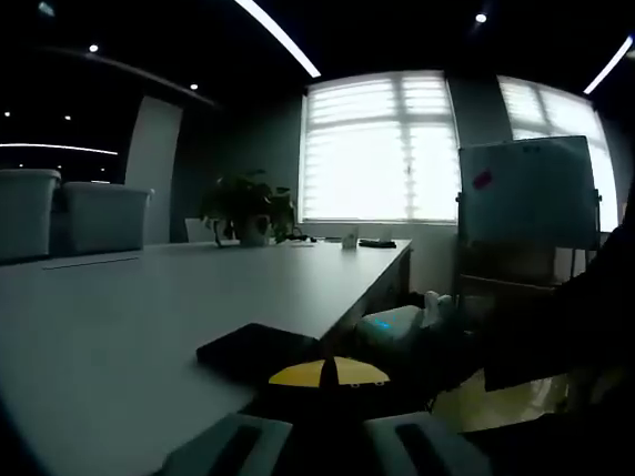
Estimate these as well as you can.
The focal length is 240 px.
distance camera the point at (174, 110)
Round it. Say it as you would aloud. two hundred forty-seven centimetres
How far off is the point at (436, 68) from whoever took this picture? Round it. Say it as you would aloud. one hundred fifty-seven centimetres
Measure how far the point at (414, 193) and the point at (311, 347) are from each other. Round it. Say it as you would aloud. one hundred ninety-two centimetres
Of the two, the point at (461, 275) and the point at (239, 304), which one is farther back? the point at (461, 275)
